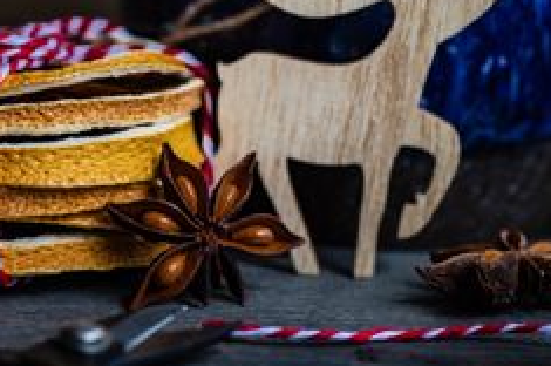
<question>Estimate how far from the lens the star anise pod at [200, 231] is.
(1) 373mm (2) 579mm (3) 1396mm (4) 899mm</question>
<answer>1</answer>
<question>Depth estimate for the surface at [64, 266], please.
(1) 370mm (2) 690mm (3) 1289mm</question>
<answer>1</answer>
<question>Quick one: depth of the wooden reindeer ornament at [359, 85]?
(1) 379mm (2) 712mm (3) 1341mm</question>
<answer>1</answer>
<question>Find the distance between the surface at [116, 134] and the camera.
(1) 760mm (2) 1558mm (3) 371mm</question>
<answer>3</answer>
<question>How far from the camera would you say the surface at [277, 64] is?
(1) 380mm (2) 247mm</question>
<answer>1</answer>
